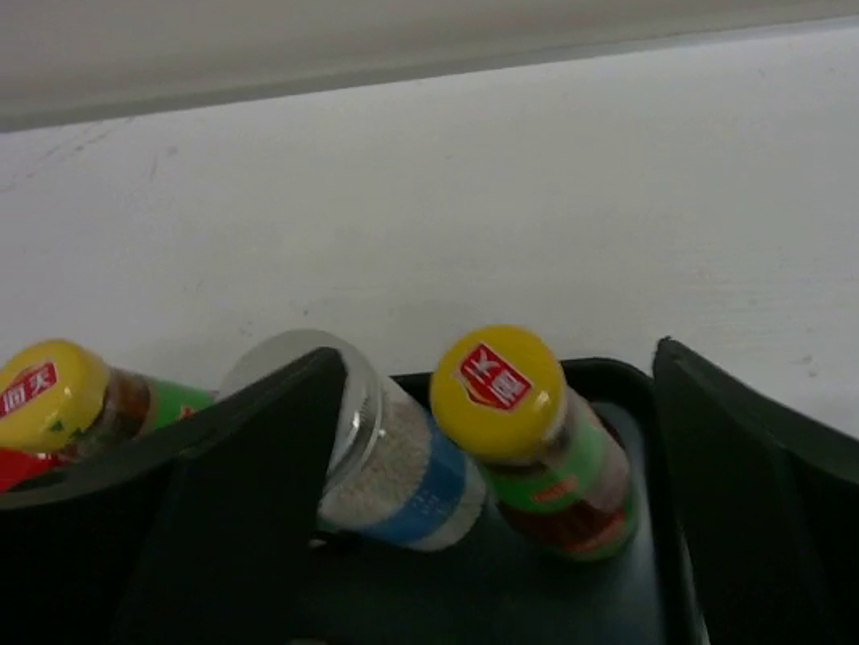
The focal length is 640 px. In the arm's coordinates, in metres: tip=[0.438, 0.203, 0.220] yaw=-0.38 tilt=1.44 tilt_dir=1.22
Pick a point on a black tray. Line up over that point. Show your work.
Black tray: at (489, 595)
Where the gripper would land: (502, 368)
Gap right in the picture ≈ -0.056 m
Gap up in the picture ≈ -0.030 m
Picture right, in the arm's axes = (cos(yaw), sin(yaw)) = (cos(-0.38), sin(-0.38)) = (0.929, -0.371)
Picture up, in the arm's axes = (-sin(yaw), cos(yaw)) = (0.371, 0.929)
Move = gap right × picture right + gap up × picture up = -0.056 × (0.929, -0.371) + (-0.030) × (0.371, 0.929) = (-0.063, -0.007) m
Target = tip + move = (0.438, 0.203) + (-0.063, -0.007) = (0.375, 0.196) m
Distance to move = √((-0.063)² + (-0.007)²) = 0.063 m
Lined up before moving (within 0.02 m)? 0.063 ≥ 0.02, so no
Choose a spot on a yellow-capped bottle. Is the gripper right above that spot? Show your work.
Yellow-capped bottle: at (556, 470)
Where the gripper would land: (502, 368)
Gap right in the picture ≈ 0.006 m
Gap up in the picture ≈ -0.016 m
Picture right, in the arm's axes = (cos(yaw), sin(yaw)) = (cos(-0.38), sin(-0.38)) = (0.929, -0.371)
Picture up, in the arm's axes = (-sin(yaw), cos(yaw)) = (0.371, 0.929)
Move = gap right × picture right + gap up × picture up = 0.006 × (0.929, -0.371) + (-0.016) × (0.371, 0.929) = (0.000, -0.017) m
Target = tip + move = (0.438, 0.203) + (0.000, -0.017) = (0.438, 0.186) m
Distance to move = √(0.000² + (-0.017)²) = 0.017 m
Lined up (within 0.02 m)? 0.017 < 0.02, so yes
